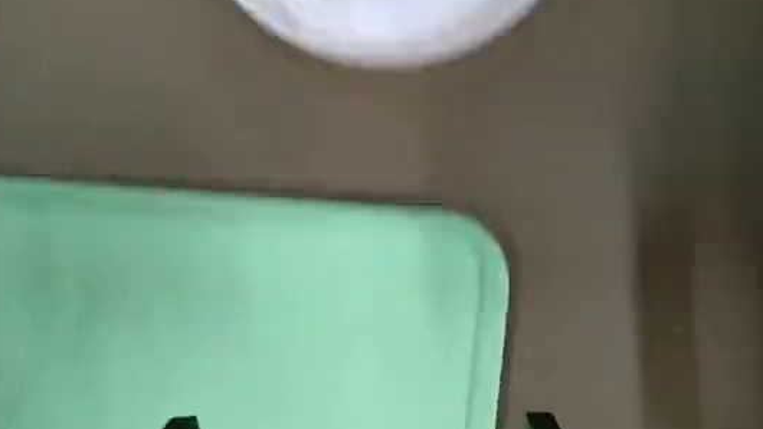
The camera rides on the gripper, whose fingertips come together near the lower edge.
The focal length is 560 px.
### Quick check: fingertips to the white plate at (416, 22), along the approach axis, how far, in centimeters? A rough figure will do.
12 cm

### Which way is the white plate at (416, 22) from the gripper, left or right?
Right

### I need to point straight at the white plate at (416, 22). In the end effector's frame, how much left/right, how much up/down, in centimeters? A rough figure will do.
2 cm right, 14 cm up

